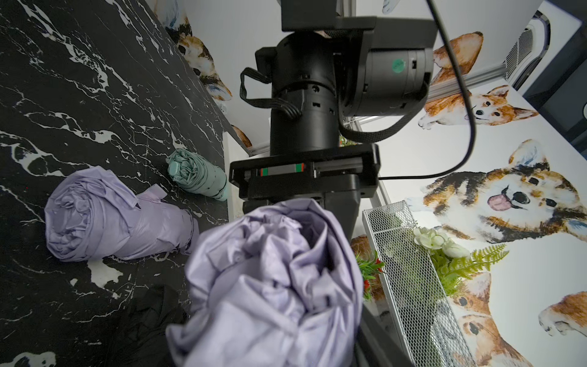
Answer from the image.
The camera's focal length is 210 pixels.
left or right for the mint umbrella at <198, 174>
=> left
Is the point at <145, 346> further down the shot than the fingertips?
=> yes
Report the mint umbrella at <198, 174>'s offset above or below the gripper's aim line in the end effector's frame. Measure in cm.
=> 4.5 centimeters down
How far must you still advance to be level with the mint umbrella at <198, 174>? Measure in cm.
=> approx. 24.0 centimeters
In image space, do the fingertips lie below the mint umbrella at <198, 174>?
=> yes
